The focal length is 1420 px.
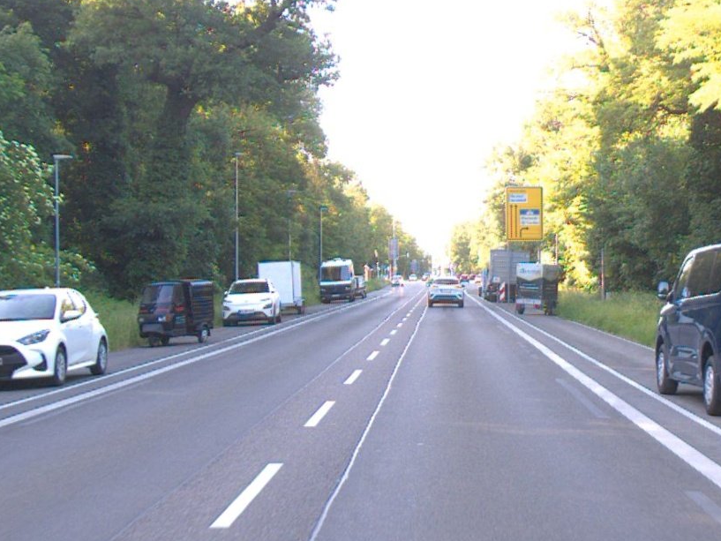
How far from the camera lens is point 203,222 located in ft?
249

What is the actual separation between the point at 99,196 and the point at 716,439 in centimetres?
5539

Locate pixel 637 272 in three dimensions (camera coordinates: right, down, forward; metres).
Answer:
(14.62, 0.08, 74.25)

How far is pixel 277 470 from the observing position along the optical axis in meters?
11.5

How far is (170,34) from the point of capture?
2422 inches

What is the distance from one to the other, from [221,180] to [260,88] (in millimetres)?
16508

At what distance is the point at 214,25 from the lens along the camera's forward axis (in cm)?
5802

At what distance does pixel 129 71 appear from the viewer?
219 feet

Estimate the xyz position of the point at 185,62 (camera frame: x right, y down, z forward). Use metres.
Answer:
(-6.96, -7.97, 57.97)

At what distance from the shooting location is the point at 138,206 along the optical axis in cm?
6206

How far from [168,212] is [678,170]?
2188 centimetres

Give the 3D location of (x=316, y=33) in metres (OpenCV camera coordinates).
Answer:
(-1.91, -9.83, 62.35)

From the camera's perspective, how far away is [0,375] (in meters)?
22.2

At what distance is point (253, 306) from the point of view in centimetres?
4971

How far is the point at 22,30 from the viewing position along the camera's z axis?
179ft

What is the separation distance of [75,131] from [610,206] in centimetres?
2714
